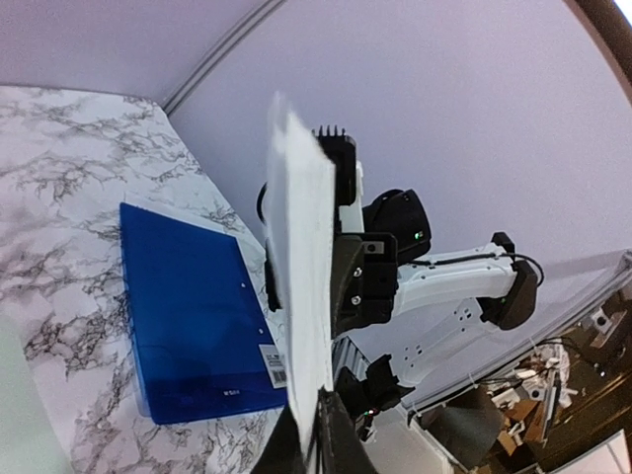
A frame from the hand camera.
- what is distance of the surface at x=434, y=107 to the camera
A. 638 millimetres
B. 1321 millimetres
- A
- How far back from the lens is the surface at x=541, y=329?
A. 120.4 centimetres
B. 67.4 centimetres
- B
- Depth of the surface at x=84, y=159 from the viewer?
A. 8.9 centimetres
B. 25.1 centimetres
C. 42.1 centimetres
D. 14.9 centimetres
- C
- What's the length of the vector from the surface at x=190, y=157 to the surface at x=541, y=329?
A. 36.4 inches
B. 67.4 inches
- A
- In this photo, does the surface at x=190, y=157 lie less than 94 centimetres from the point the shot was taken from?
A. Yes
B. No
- A
